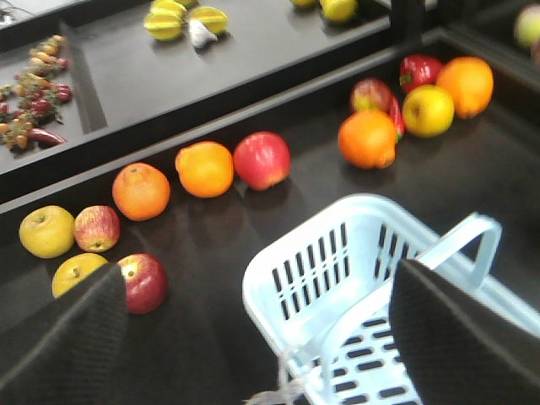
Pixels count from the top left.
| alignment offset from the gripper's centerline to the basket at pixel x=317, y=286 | 7.8 cm right, then 25.2 cm down. |
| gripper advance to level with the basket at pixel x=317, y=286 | 35.5 cm. |
